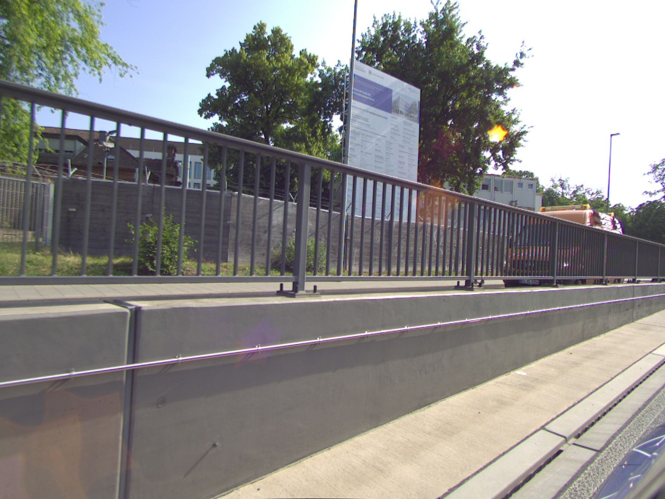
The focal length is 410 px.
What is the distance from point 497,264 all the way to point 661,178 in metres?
95.8

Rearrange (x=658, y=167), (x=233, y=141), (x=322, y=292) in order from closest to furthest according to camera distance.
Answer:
(x=233, y=141), (x=322, y=292), (x=658, y=167)

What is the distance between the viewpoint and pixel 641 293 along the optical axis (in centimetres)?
903

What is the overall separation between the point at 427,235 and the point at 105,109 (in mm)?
2979

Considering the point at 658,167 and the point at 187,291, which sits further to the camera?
the point at 658,167

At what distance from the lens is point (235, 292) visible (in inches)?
329

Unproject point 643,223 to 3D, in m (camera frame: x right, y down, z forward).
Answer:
(50.32, -4.02, 69.35)

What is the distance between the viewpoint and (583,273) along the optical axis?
23.8ft

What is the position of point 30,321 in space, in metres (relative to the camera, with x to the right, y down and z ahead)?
(-3.48, 0.80, 4.62)

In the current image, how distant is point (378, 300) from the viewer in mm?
8542

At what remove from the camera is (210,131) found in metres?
2.45

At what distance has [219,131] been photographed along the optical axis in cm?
248

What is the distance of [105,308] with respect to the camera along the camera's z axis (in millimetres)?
6024

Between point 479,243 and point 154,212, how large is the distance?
31.1ft

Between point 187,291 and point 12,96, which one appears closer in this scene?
point 12,96

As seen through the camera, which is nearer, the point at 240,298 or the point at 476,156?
the point at 240,298

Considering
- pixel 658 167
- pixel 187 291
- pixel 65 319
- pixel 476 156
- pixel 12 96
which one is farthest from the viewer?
pixel 658 167

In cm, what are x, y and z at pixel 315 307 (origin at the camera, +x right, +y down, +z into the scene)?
(-29, 95, 701)

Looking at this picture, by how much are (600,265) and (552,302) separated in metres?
2.88

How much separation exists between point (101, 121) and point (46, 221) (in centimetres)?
1082

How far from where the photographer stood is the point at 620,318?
8.08m

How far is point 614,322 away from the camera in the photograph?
307 inches

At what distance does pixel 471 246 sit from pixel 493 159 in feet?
91.2
